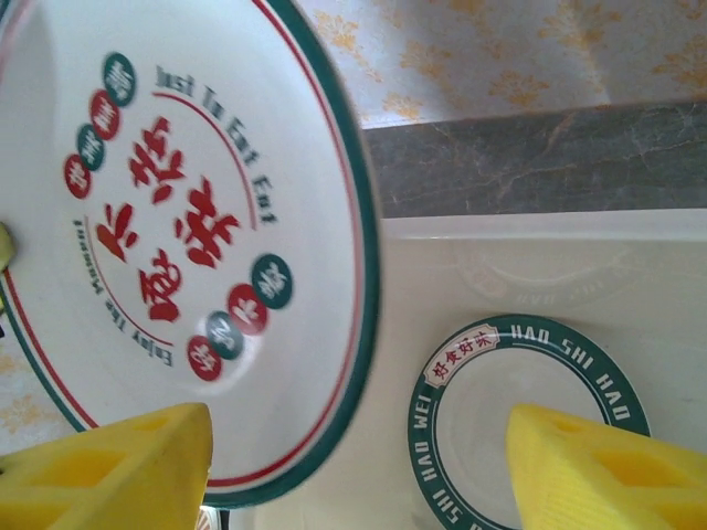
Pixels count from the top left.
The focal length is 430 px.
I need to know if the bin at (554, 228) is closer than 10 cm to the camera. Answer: no
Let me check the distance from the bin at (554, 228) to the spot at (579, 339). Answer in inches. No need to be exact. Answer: 6
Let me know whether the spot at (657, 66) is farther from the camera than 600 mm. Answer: no
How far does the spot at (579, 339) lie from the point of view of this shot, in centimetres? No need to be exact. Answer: 32
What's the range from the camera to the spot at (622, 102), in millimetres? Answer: 381
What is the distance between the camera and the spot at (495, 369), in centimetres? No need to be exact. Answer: 35
